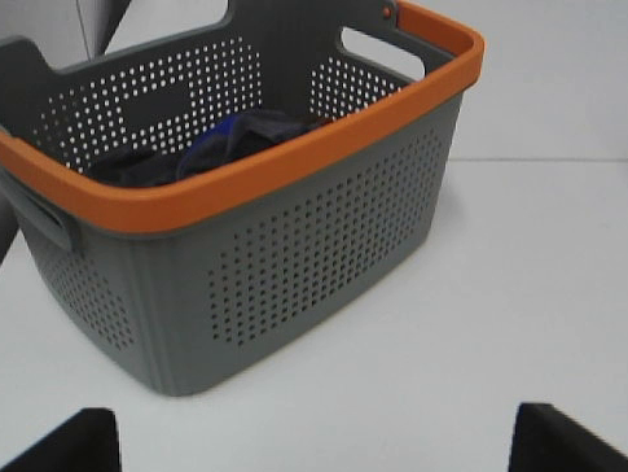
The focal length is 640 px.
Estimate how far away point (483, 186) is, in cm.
72.3
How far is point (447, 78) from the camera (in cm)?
48.1
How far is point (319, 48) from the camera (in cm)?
67.3
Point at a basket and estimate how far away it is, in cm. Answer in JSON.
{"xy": [190, 278], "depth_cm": 40.5}
